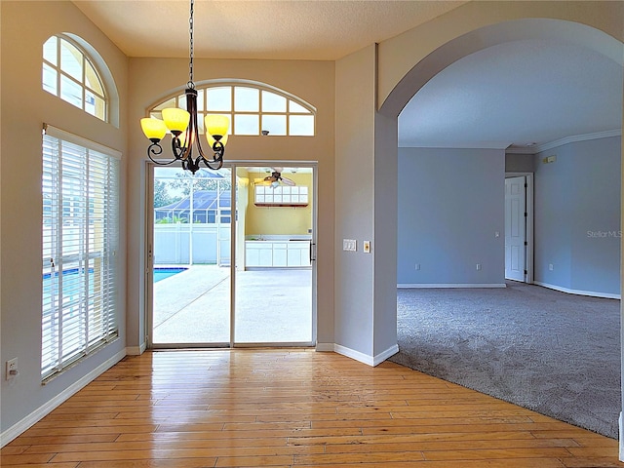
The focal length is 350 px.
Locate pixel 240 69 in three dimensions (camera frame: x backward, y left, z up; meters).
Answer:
(-3.70, 0.76, 1.73)

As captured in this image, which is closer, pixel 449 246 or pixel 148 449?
pixel 148 449

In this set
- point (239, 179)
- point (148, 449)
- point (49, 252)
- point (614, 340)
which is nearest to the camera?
point (148, 449)

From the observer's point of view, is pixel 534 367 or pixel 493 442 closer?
pixel 493 442

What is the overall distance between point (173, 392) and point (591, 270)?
23.9ft

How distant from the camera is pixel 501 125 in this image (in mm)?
6000

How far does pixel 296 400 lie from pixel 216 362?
1.13 m

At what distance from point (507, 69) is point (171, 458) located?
15.6 feet

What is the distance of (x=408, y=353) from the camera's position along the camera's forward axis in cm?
369

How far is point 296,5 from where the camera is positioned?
273cm

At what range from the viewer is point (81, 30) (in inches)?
114

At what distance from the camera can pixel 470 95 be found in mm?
4656

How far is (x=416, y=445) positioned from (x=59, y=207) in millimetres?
3031

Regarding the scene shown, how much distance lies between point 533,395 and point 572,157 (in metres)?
5.84

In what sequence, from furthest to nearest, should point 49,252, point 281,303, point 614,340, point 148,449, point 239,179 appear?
point 239,179 > point 281,303 > point 614,340 > point 49,252 > point 148,449

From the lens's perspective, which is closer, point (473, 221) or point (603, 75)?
point (603, 75)

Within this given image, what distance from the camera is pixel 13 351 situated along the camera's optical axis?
224 centimetres

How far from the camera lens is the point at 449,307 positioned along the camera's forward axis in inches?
221

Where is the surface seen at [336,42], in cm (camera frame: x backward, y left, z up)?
(-333, -24, 182)

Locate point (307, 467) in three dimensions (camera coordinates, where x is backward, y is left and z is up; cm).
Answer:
(-197, 2, -131)

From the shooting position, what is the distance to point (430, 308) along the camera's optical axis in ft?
18.2

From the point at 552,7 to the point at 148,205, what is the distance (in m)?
3.88

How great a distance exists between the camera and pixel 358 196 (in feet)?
11.6
